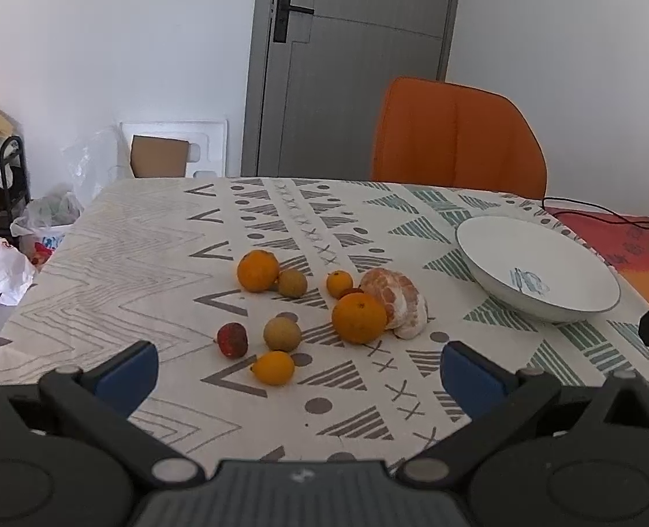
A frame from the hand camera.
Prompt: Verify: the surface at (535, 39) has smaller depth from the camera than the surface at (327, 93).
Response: Yes.

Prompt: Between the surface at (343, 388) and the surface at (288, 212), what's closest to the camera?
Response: surface at (343, 388)

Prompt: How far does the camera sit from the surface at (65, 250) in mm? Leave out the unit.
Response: 385

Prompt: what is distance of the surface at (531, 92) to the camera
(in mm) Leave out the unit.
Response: 1278

